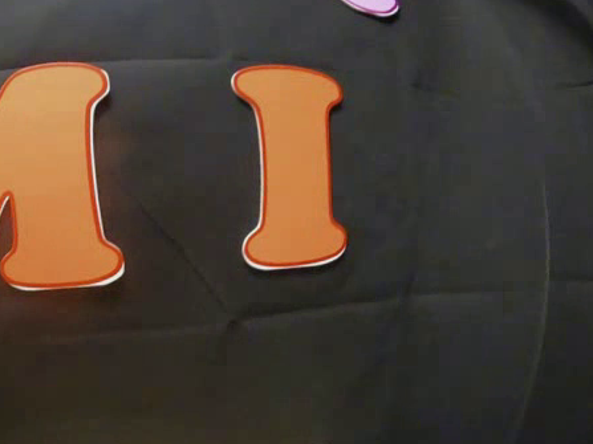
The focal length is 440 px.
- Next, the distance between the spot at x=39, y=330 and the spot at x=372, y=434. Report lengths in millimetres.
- 658 millimetres
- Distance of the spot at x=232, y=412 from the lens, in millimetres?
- 602 millimetres
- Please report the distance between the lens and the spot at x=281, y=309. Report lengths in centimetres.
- 62.0 centimetres
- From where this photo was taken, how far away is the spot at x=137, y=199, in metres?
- 0.515 metres
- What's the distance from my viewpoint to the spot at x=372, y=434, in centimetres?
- 74.9 centimetres
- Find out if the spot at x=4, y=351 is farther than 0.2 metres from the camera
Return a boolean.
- true
